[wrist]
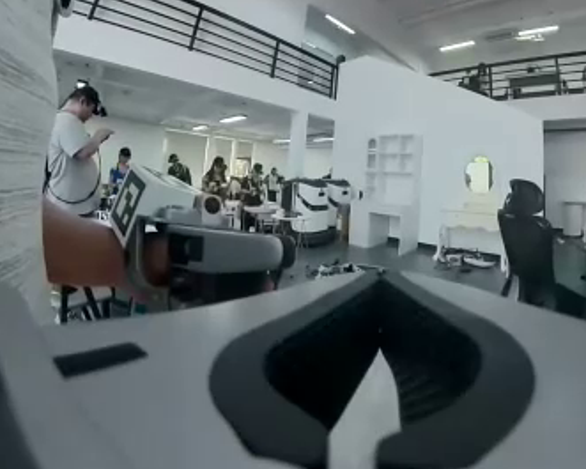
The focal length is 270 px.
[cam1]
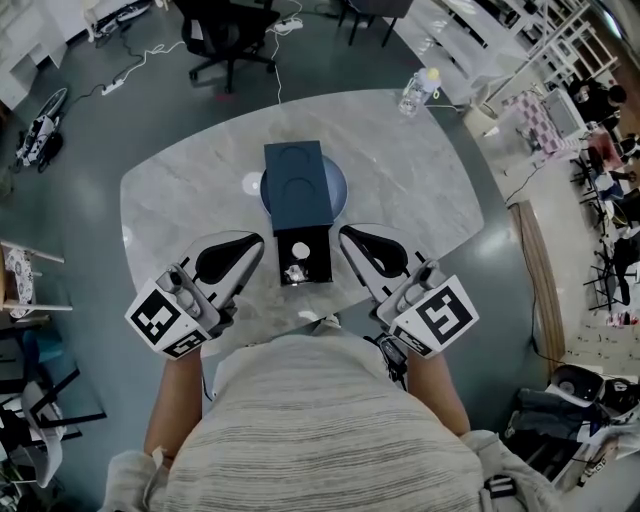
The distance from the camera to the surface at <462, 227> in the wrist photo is 10.6 feet.
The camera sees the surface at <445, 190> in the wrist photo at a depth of 11.8 feet.
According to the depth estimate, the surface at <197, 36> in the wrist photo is 12.1 feet from the camera.
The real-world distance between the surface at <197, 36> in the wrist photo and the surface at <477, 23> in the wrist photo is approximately 24.3 feet.
